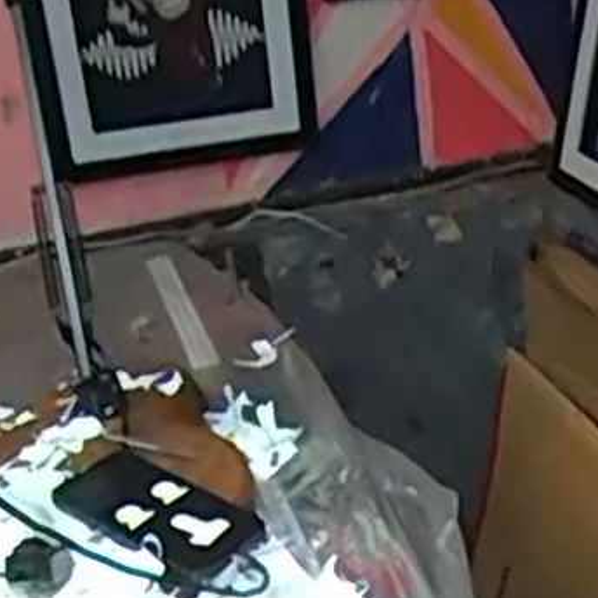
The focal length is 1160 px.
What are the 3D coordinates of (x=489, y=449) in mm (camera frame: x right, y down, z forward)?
(320, 252, 1927)

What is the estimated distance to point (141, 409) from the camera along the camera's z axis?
101.2 centimetres

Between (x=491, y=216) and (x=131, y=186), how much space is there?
58.6 centimetres

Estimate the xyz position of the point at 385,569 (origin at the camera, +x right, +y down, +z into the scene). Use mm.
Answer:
(62, 197, 834)

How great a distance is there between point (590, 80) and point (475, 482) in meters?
0.680

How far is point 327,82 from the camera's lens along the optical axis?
6.160ft

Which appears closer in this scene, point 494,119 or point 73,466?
point 73,466

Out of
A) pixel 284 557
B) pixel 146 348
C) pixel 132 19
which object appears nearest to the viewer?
pixel 284 557

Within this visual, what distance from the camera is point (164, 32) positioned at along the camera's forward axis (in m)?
1.823

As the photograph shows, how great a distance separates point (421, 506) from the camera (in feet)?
2.921

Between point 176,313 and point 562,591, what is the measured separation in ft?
2.740

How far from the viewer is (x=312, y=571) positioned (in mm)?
857

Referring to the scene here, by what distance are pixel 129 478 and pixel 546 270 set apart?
1.146 metres

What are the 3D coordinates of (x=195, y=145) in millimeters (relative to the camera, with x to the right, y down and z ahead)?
(-163, -242, 1875)

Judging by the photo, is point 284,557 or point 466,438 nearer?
point 284,557

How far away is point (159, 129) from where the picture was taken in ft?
6.008

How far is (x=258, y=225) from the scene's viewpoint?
6.044 feet

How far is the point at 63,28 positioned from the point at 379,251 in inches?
23.07

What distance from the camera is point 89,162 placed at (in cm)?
184.4

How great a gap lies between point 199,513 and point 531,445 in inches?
42.25

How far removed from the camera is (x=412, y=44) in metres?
1.903

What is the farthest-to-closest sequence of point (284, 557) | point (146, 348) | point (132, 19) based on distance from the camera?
point (132, 19) > point (146, 348) > point (284, 557)

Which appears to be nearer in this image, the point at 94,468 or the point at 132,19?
the point at 94,468
